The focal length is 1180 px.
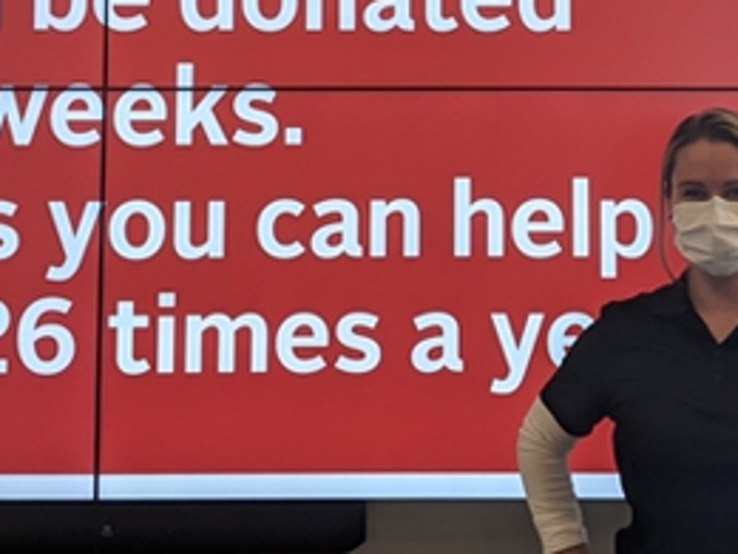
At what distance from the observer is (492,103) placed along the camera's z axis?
2109mm

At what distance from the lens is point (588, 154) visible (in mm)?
2085

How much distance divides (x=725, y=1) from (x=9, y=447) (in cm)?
150

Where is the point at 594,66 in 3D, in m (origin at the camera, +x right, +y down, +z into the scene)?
(0.41, -0.38, 2.08)

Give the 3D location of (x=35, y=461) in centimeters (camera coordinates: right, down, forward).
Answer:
(-58, 32, 219)

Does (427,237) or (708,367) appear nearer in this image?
(708,367)

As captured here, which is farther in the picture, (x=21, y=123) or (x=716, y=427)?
(x=21, y=123)

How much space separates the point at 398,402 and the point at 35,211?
2.40ft

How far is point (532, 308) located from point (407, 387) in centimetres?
26

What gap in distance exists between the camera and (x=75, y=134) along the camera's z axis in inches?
85.9

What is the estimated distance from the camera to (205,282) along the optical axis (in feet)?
7.09

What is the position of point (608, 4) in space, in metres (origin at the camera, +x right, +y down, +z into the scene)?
(0.43, -0.49, 2.08)

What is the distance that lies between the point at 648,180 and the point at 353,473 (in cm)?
74

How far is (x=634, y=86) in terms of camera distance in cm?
207

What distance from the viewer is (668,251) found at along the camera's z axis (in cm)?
207

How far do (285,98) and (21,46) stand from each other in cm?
48

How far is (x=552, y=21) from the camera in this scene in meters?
2.10

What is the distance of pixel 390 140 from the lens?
2.13 m

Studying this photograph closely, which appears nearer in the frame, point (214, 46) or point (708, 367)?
point (708, 367)

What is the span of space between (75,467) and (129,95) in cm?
67

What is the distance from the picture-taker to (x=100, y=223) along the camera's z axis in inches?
85.7
